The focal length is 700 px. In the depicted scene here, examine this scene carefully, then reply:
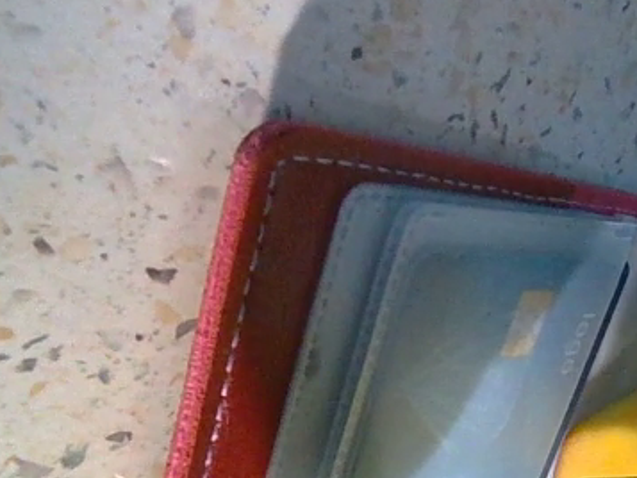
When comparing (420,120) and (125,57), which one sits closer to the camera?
(125,57)

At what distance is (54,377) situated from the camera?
72 millimetres

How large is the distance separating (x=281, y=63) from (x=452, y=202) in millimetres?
27

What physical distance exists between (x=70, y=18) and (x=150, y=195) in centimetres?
1.7

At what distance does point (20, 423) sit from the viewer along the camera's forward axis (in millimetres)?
72

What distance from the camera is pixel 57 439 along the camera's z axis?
75 millimetres

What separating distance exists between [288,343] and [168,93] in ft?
0.10

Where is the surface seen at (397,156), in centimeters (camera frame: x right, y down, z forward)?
(0.9, -0.9, 8.1)

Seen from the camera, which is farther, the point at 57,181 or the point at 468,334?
the point at 468,334

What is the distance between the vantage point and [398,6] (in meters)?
0.08

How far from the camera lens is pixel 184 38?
6.8 centimetres

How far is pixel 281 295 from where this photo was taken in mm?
76

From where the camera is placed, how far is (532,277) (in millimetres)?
100

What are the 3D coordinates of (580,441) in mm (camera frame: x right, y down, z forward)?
(49, 38, 124)

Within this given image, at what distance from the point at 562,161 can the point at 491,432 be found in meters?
0.04

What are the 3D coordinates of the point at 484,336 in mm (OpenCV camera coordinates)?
(24, 14, 98)

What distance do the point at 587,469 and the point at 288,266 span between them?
0.08 m

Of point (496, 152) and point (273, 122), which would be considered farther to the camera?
point (496, 152)

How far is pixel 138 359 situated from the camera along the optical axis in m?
0.08

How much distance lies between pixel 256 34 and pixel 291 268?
0.078 ft

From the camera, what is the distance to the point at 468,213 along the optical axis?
0.09 m
